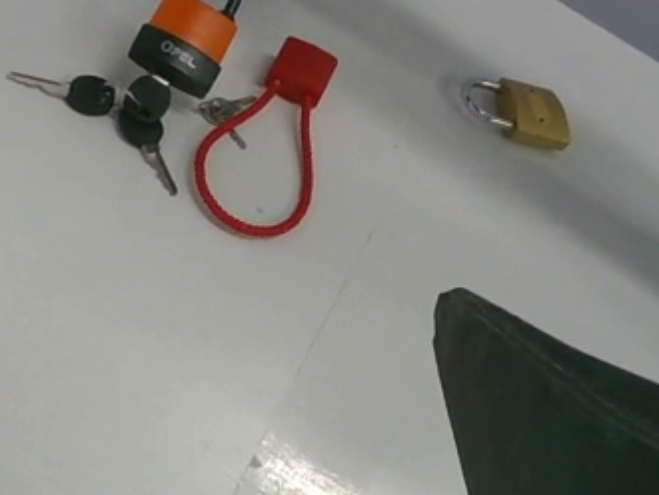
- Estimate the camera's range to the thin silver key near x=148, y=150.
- 15.3 inches.
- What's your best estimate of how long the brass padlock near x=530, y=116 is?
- 2.8 inches.
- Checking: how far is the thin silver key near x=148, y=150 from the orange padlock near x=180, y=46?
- 2.1 inches.
